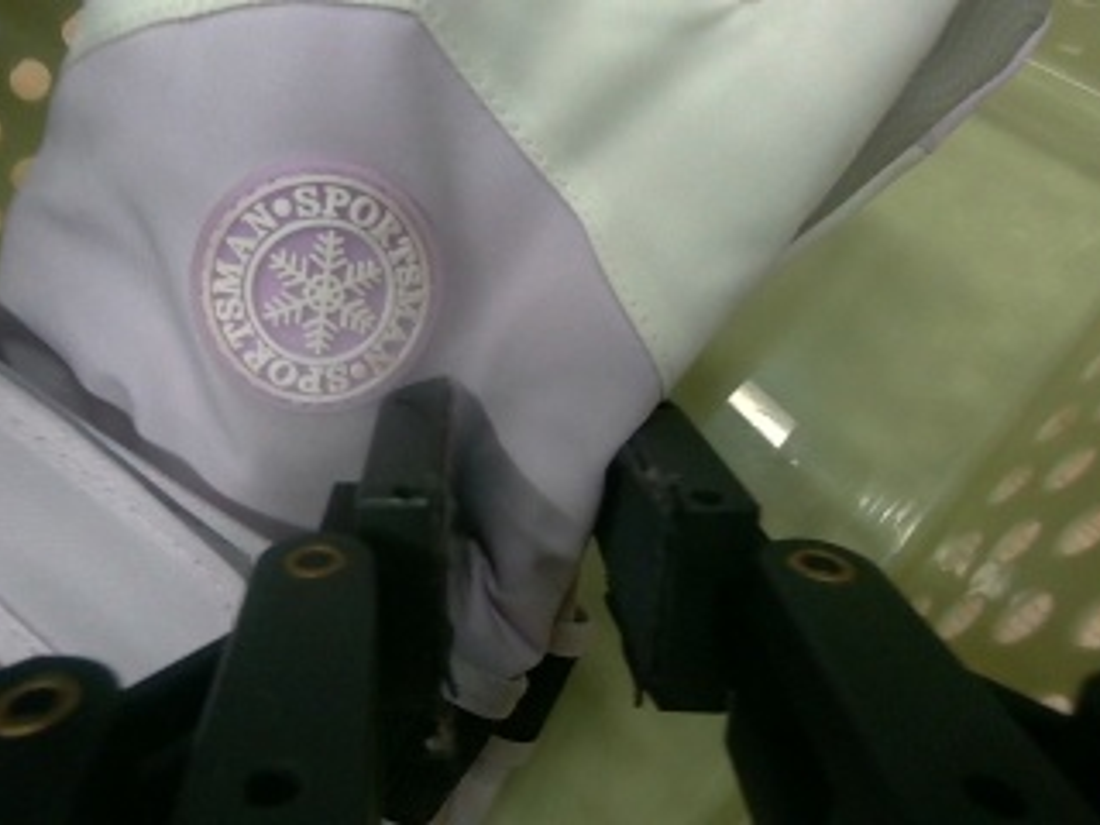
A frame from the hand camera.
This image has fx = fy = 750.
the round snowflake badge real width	1.1 inches
